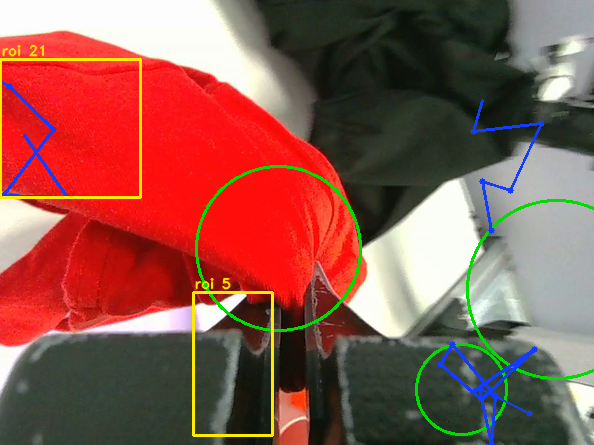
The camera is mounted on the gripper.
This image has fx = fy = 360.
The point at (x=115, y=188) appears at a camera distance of 10 centimetres.
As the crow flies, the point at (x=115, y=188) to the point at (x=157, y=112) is 3 centimetres.
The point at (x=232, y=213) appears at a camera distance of 10 centimetres.
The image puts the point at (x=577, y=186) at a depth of 64 centimetres.
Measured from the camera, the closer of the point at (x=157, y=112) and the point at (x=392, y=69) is the point at (x=157, y=112).
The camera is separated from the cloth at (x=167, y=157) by 10 centimetres.
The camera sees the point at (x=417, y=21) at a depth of 42 centimetres.
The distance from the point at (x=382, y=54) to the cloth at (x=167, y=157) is 41 centimetres.
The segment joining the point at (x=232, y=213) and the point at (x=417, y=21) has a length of 43 centimetres.
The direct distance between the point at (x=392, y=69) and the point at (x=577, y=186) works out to 45 centimetres.
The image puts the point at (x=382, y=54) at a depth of 44 centimetres.
